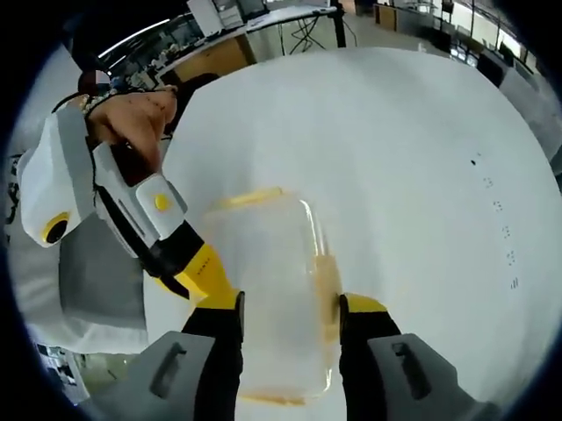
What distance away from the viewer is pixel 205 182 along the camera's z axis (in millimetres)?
277

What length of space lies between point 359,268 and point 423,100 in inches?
13.91

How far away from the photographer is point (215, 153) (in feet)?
0.980

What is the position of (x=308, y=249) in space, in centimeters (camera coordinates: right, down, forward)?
(2.3, 4.0, 20.2)

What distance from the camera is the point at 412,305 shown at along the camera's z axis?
0.490ft

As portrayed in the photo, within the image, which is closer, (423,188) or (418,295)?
(418,295)

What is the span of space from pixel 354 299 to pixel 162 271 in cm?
13.9

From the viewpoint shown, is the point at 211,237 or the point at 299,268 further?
the point at 211,237

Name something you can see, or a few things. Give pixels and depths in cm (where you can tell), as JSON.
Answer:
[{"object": "white table", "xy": [395, 158], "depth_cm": 21.6}, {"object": "clear container", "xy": [268, 294]}]

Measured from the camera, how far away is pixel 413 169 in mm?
204

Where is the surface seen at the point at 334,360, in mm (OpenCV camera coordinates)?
(49, 157, 148)

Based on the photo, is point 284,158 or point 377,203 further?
point 284,158

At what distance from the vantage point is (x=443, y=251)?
0.521 feet

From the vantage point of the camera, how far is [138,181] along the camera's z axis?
2.95 inches

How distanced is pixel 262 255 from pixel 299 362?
0.135m

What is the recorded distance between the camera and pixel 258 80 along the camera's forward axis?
1.246ft

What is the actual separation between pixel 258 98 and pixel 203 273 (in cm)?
36.7

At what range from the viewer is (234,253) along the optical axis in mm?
221
